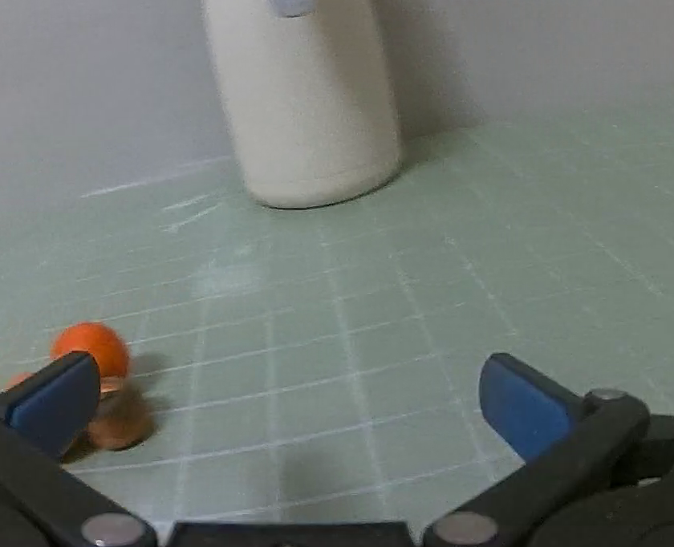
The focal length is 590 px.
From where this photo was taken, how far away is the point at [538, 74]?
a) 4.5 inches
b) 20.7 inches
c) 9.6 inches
b) 20.7 inches
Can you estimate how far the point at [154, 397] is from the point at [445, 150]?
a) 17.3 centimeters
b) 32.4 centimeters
b) 32.4 centimeters
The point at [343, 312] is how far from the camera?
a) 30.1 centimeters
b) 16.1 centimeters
a) 30.1 centimeters
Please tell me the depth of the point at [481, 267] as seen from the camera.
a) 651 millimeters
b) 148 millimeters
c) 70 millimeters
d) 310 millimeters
d) 310 millimeters
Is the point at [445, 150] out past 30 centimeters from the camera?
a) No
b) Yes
b) Yes
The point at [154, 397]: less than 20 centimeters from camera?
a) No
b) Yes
a) No
